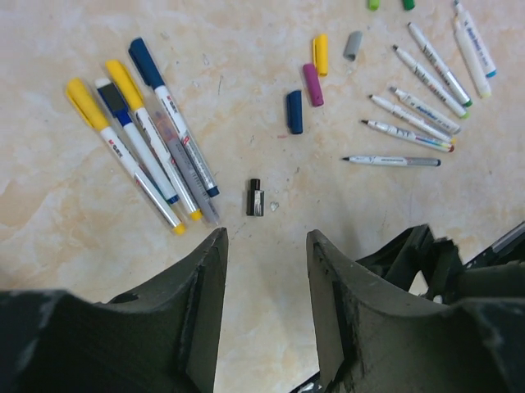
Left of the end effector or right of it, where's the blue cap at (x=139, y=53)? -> left
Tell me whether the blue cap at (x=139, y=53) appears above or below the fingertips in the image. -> above
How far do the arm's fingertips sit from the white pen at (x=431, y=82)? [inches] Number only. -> 13.4
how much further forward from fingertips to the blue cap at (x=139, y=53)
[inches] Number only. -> 6.7
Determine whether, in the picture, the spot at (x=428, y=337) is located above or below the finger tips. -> below
